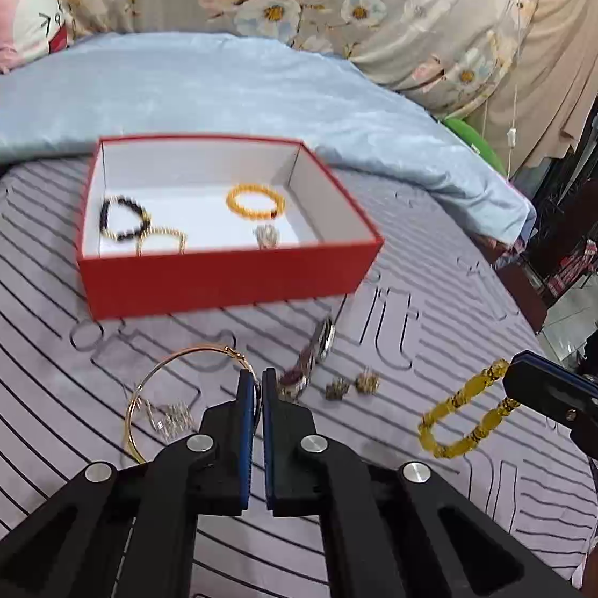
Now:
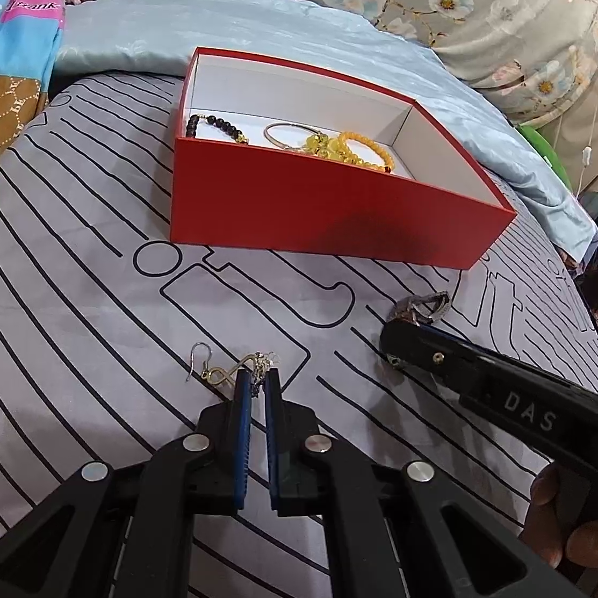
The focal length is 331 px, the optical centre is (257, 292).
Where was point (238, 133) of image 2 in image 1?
[143, 212]
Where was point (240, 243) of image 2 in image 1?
[145, 313]
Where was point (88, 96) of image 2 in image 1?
[21, 188]
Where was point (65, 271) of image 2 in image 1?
[25, 354]
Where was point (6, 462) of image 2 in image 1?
[11, 493]
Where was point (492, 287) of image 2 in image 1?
[381, 303]
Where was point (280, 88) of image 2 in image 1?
[176, 159]
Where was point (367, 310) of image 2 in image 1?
[247, 350]
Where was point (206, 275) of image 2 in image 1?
[121, 344]
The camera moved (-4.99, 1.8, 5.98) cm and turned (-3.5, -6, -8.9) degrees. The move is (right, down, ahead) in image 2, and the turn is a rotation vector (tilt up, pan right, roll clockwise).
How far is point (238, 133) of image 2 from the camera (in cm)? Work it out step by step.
In image 1: (143, 212)
Lens distortion: too large to triangulate
Estimated depth ≈ 25.0 cm
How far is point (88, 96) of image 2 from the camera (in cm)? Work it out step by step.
In image 1: (21, 188)
Lens distortion: too large to triangulate
Estimated depth ≈ 25.8 cm
